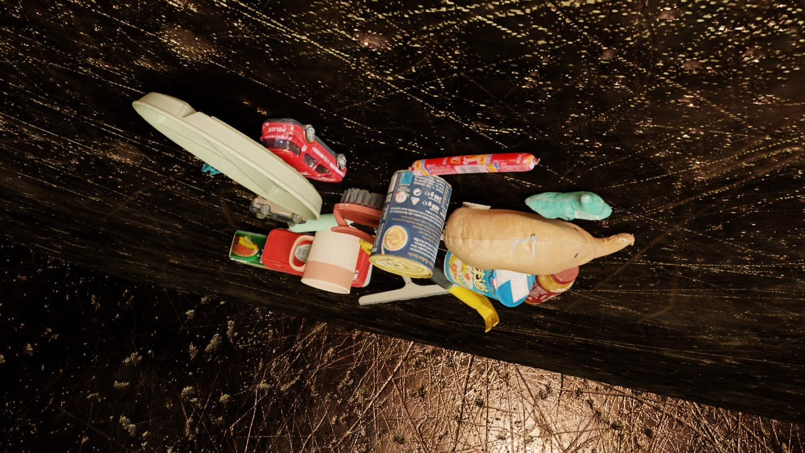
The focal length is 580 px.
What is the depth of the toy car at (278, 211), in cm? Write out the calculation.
Edge pixels: (252, 199), (302, 223)
Real span ≈ 8.7 cm
Span in the image = √((302 - 252)² + (223 - 199)²) = 55 px
Depth = focal length · real span / span in the image = 580 · 8.7 / 55 = 91.7 cm
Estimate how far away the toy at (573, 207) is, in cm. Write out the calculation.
Edge pixels: (528, 206), (608, 205)
Real span ≈ 8.7 cm
Span in the image = √((608 - 528)² + (206 - 205)²) = 80 px
Depth = focal length · real span / span in the image = 580 · 8.7 / 80 = 63.1 cm
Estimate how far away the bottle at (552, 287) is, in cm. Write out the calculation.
Edge pixels: (525, 301), (578, 268)
Real span ≈ 9.8 cm
Span in the image = √((578 - 525)² + (301 - 268)²) = 62 px
Depth = focal length · real span / span in the image = 580 · 9.8 / 62 = 91.7 cm
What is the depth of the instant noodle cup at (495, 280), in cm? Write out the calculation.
Edge pixels: (443, 269), (529, 293)
Real span ≈ 13.1 cm
Span in the image = √((529 - 443)² + (293 - 269)²) = 89 px
Depth = focal length · real span / span in the image = 580 · 13.1 / 89 = 85.4 cm
